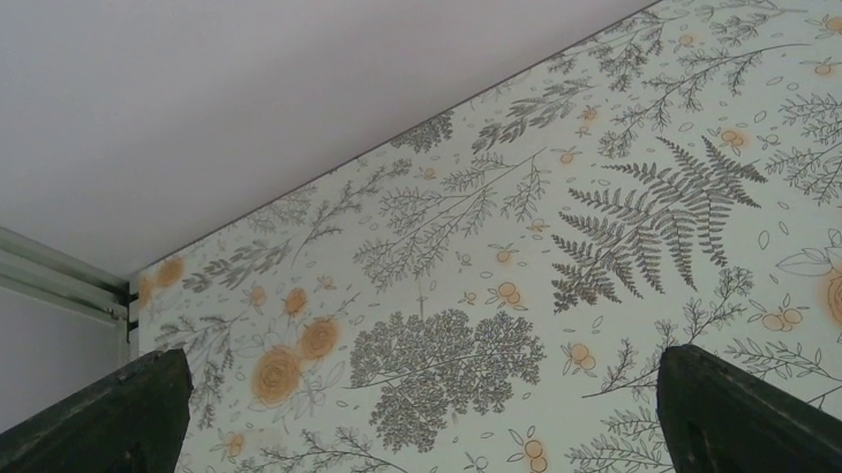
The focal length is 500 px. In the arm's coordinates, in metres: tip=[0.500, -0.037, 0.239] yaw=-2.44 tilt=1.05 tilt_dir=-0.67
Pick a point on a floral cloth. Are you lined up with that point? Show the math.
Floral cloth: at (425, 320)
Where the gripper would land if lowered vertically: (555, 468)
Gap right in the image ≈ -0.074 m
Gap up in the image ≈ 0.092 m
Image right, in the arm's axes = (cos(yaw), sin(yaw)) = (cos(-2.44), sin(-2.44)) = (-0.764, -0.645)
Image up, in the arm's axes = (-sin(yaw), cos(yaw)) = (0.645, -0.764)
Move = gap right × image right + gap up × image up = -0.074 × (-0.764, -0.645) + 0.092 × (0.645, -0.764) = (0.116, -0.023) m
Target = tip + move = (0.500, -0.037) + (0.116, -0.023) = (0.616, -0.060) m
Length of the move = √(0.116² + (-0.023)²) = 0.118 m
Lined up (within 0.02 m)? 0.118 ≥ 0.02, so no
